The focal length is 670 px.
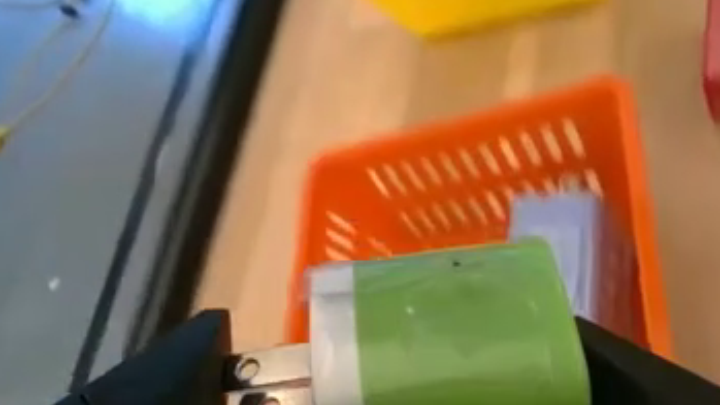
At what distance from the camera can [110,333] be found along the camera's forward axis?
1685 mm

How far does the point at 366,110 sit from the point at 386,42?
40mm

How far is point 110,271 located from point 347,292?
1841mm

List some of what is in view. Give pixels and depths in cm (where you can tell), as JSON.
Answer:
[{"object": "pale block", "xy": [566, 251]}, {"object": "green plug block", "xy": [454, 362], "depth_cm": 8.5}]

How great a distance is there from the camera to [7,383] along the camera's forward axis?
182.3 cm

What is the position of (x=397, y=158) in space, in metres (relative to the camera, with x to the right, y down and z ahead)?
(0.012, -0.015, 0.234)

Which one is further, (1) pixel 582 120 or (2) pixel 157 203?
(2) pixel 157 203

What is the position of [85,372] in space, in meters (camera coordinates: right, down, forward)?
(-0.706, 0.438, 1.663)

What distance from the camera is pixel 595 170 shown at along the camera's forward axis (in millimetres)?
217

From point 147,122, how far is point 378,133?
1847 millimetres

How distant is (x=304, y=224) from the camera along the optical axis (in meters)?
0.237

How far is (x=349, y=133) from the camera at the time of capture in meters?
0.328

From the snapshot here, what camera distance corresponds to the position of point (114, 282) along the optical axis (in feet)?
5.801

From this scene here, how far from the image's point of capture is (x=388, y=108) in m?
0.321

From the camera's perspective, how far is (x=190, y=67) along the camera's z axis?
204.5 cm

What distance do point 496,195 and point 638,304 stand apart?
0.062 m

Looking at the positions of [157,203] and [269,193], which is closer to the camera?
[269,193]

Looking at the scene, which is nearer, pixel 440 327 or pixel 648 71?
pixel 440 327
